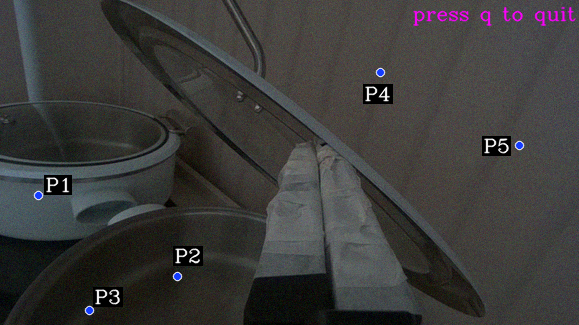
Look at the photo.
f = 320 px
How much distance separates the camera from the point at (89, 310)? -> Approx. 331mm
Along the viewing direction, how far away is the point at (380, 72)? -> Approx. 397mm
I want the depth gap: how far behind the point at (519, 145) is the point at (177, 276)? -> Approx. 106mm
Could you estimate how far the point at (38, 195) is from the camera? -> Approx. 428mm
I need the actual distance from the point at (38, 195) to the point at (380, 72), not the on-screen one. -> Approx. 479mm
